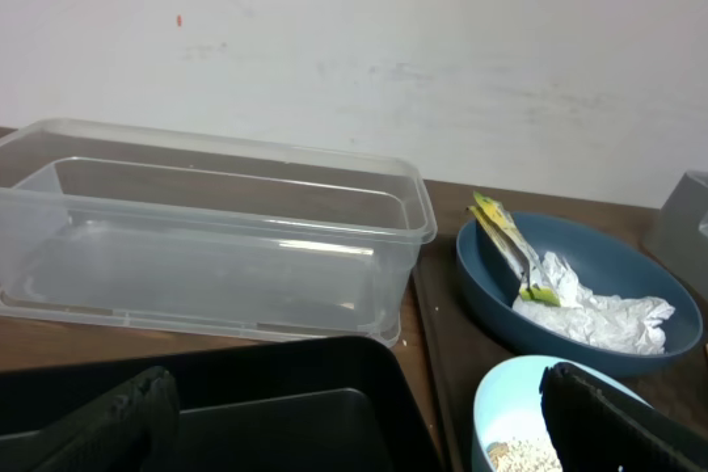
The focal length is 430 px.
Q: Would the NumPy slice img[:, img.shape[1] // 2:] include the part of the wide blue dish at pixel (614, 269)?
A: Yes
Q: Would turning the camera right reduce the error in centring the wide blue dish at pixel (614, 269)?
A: Yes
